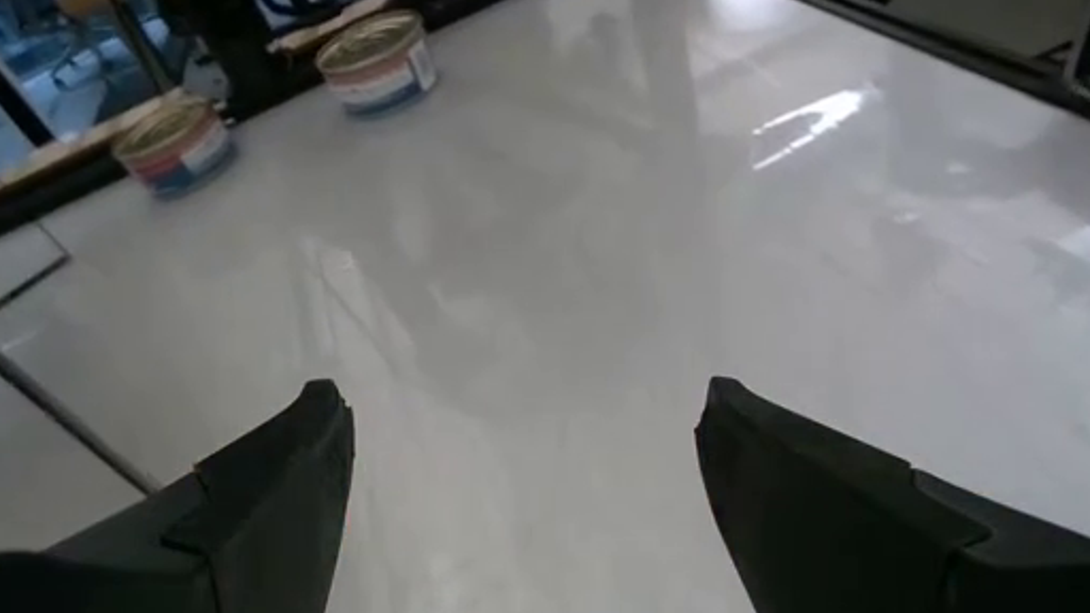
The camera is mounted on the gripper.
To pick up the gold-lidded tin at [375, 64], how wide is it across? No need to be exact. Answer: 8 cm wide.
